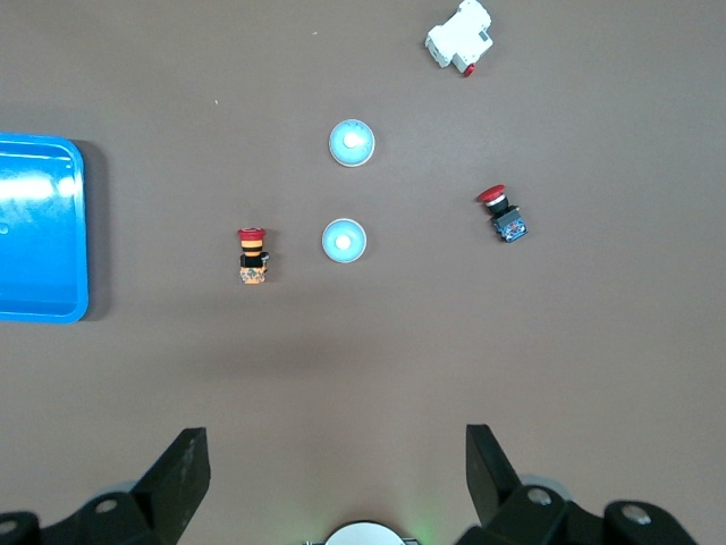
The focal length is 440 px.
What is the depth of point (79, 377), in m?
0.679
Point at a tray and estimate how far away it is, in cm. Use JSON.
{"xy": [43, 261], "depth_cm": 64.8}
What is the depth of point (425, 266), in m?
0.652
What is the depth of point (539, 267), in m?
0.651
